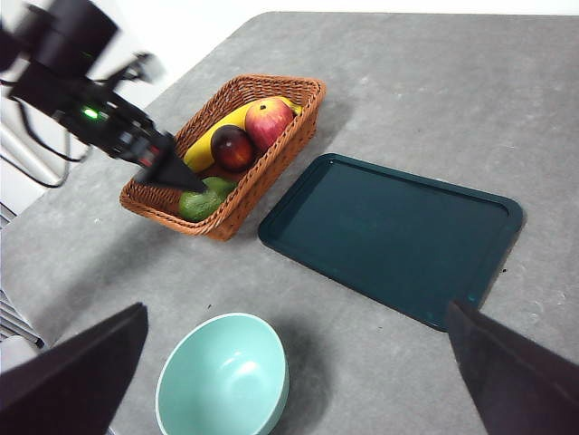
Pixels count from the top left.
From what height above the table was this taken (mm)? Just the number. 371
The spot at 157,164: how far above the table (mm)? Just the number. 131
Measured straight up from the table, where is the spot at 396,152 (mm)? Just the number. 0
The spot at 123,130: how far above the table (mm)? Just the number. 179
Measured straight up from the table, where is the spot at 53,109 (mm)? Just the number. 226
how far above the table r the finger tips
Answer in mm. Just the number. 264
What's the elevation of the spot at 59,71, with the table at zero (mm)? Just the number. 250
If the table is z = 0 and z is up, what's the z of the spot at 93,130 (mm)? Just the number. 194
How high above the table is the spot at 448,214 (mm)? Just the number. 0
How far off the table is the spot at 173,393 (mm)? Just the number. 42
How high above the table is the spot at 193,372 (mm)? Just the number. 30
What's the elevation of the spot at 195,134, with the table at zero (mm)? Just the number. 48
